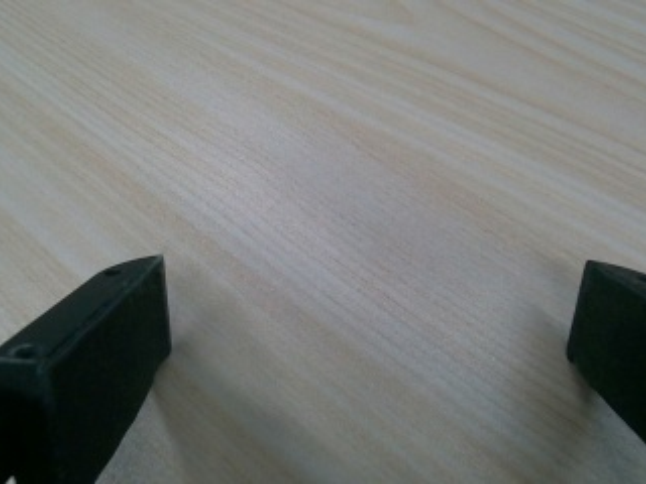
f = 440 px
**How far away from the viewer does the spot at pixel (584, 361) sit, in cm?**
The distance between the camera and the spot at pixel (584, 361) comes out to 9.0 cm.

**Distance of the spot at pixel (562, 222) from the lens, in cm?**
The depth at the spot at pixel (562, 222) is 11.5 cm.

**distance from camera to the spot at pixel (501, 210), in cm?**
The spot at pixel (501, 210) lies at roughly 11.7 cm from the camera.

**Say the depth of the spot at pixel (483, 446). In cm, please.**
The range from the camera to the spot at pixel (483, 446) is 9.1 cm.

**Estimate the real-world distance between the spot at pixel (584, 361) and the spot at pixel (483, 446). In cm, please.**
The 3D distance between the spot at pixel (584, 361) and the spot at pixel (483, 446) comes to 2.7 cm.

**Check: the spot at pixel (174, 124) nearer than 21 cm to camera?**
Yep

**What is the depth value of the spot at pixel (550, 281), in cm?**
The camera sees the spot at pixel (550, 281) at a depth of 10.8 cm.

**From where this photo was taken, how far away is the spot at pixel (364, 247), in cm?**
Measured from the camera, the spot at pixel (364, 247) is 11.2 cm away.

